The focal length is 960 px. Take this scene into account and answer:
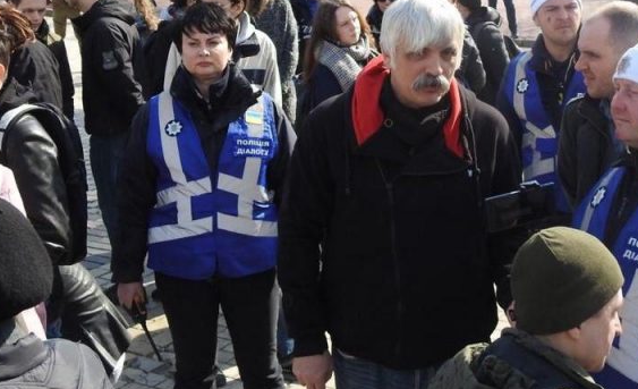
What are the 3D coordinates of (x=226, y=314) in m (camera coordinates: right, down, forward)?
(-0.37, 0.48, 3.86)

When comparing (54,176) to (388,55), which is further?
(54,176)

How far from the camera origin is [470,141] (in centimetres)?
293

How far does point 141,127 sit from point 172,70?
5.65 ft

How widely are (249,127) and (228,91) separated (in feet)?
0.55

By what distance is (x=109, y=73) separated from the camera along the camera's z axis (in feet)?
18.8

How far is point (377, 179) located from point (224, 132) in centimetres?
106

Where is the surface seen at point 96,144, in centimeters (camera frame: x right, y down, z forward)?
(-140, -32, 608)

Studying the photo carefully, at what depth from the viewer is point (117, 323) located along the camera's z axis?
3587 millimetres

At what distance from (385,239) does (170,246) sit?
3.79ft

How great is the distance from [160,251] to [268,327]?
0.53 metres

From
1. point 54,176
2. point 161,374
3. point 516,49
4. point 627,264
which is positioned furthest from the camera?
point 516,49

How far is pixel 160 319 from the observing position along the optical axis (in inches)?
231

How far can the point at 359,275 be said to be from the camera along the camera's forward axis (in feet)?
9.67

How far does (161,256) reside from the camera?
3756 millimetres

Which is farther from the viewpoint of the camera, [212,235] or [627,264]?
[212,235]

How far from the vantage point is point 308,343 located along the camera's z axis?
10.1 feet

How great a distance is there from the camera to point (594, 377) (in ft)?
9.01

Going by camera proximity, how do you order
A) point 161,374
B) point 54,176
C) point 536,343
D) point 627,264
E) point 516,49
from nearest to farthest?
1. point 536,343
2. point 627,264
3. point 54,176
4. point 161,374
5. point 516,49

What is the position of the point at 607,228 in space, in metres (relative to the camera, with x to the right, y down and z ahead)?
(0.84, 0.10, 2.75)

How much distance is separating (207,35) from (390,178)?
1.25 meters

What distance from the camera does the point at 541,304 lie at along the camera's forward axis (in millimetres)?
2014

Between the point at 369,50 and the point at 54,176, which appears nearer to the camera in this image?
the point at 54,176
